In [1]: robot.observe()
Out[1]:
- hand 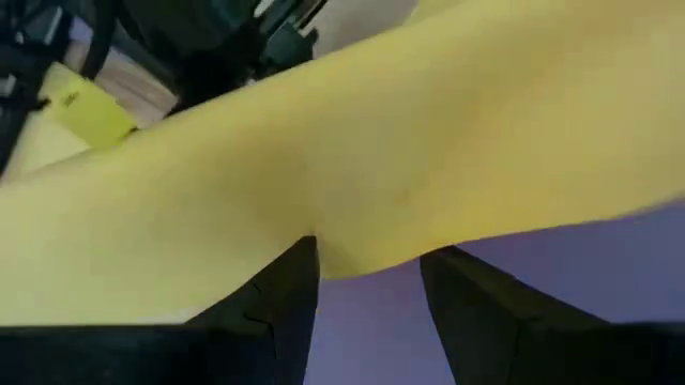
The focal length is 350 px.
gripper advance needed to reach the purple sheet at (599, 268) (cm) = 2.8
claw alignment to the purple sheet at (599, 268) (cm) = right by 9.6 / down by 2.3
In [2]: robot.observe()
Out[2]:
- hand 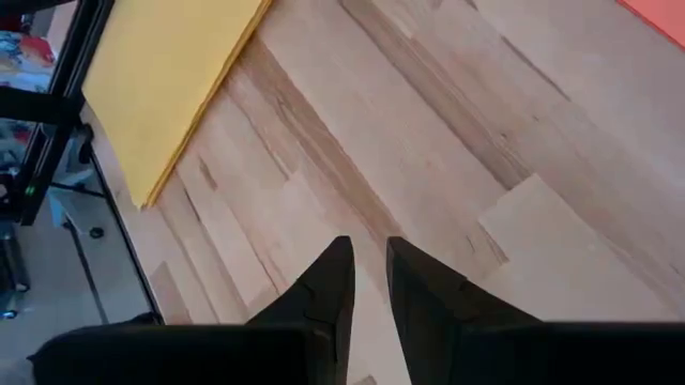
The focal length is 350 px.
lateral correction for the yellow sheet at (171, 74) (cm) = left by 19.9
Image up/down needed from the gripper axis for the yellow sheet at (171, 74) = up
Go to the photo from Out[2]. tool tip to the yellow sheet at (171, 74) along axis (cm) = 30.3
